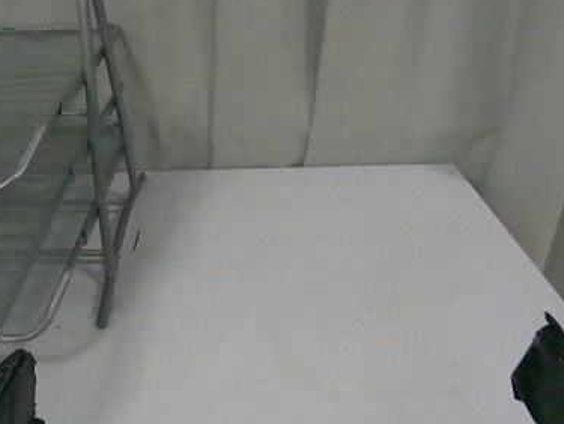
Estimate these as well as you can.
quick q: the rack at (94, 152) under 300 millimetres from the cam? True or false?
false
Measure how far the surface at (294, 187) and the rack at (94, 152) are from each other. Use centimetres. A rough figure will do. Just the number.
29
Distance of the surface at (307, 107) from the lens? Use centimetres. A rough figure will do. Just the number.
70
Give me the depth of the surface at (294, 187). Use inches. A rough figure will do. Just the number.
28
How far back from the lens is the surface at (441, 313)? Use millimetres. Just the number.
529
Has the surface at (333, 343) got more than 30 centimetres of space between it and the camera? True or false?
true
